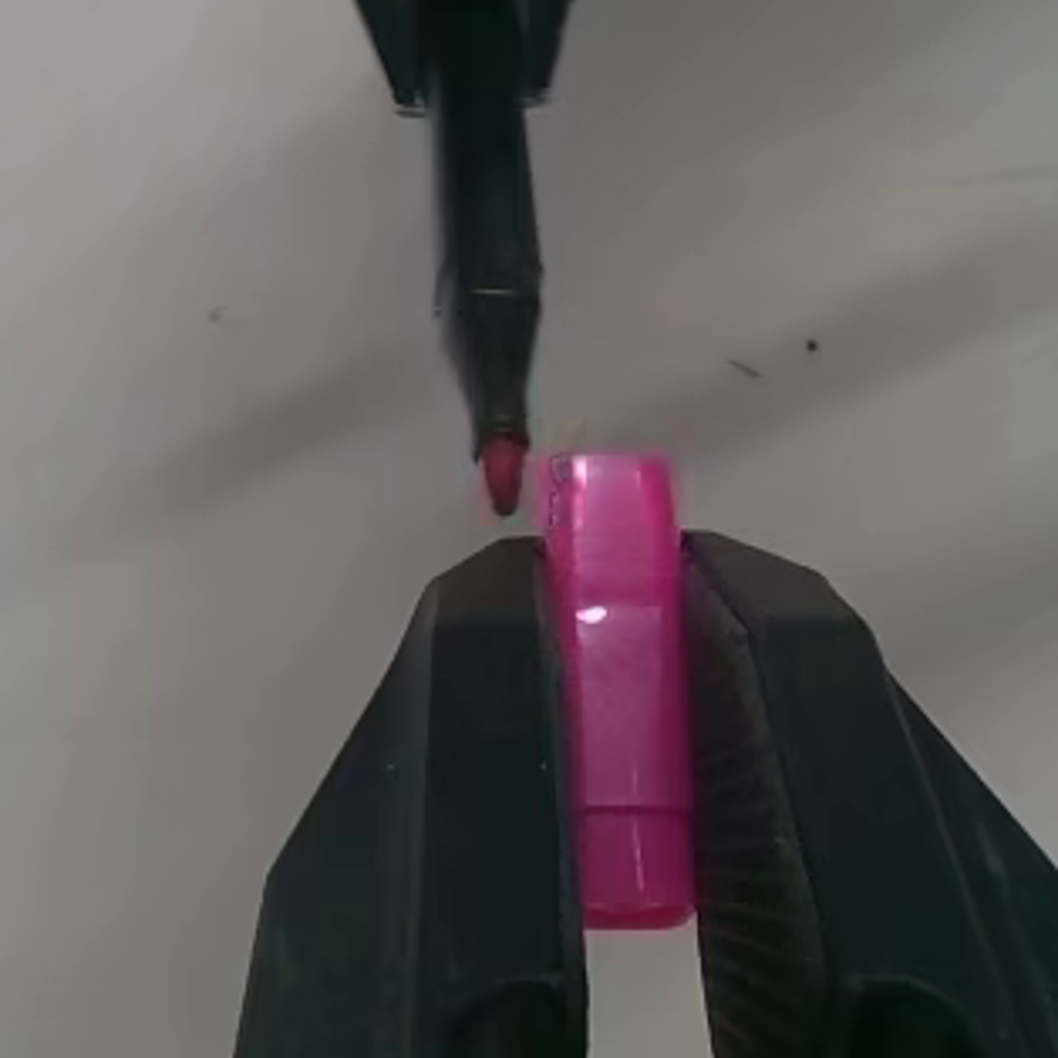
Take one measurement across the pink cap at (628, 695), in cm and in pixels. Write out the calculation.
Actual size ≈ 3.3 cm
Edges: (604, 457), (652, 927)
Size in the image = sqrt((652 - 604)^2 + (927 - 457)^2) = 472 px
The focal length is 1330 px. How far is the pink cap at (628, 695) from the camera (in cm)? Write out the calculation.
Distance from the camera = focal length * actual size / size in the image = 1330 * 3.3 / 472 = 9.3 cm
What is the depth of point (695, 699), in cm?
8.6
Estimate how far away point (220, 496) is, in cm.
22.5
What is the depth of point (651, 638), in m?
0.090
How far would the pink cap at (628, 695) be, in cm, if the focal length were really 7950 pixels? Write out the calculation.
Distance from the camera = focal length * actual size / size in the image = 7950 * 3.3 / 472 = 55.6 cm
